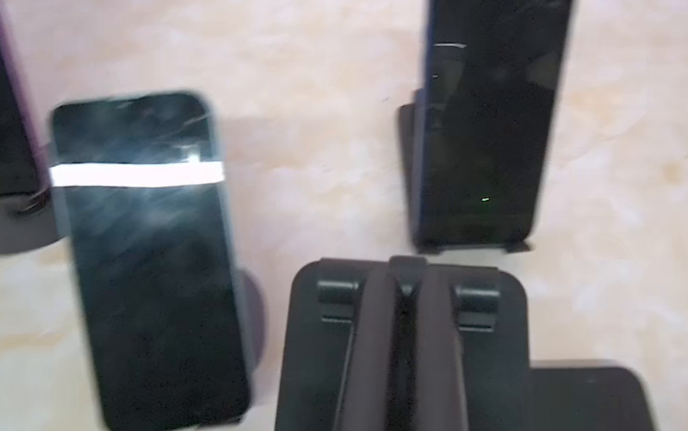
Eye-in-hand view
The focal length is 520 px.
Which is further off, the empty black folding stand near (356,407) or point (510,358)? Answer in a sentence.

Point (510,358) is further away.

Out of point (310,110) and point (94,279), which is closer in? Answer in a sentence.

Point (94,279) is closest.

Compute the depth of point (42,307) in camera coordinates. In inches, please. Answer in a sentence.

Its depth is about 12.2 inches.

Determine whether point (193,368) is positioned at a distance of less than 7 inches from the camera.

no

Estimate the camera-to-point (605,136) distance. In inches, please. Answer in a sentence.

The depth is 14.7 inches.

